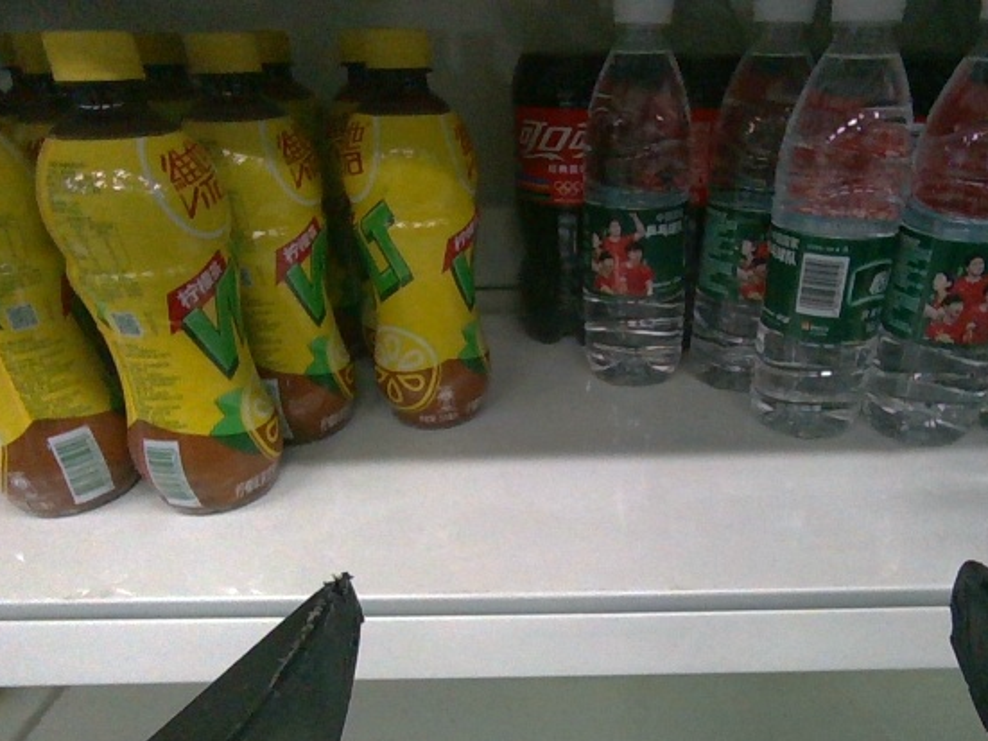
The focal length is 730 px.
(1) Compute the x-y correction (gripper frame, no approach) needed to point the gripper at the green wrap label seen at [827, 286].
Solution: Move the gripper 114 mm to the right and 43 mm down.
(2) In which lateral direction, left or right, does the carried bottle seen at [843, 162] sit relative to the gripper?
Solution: The carried bottle seen at [843, 162]? right.
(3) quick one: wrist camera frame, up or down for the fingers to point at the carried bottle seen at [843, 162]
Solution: Direction: up.
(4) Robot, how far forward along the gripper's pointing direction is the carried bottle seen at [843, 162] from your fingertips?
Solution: That'd be 286 mm.
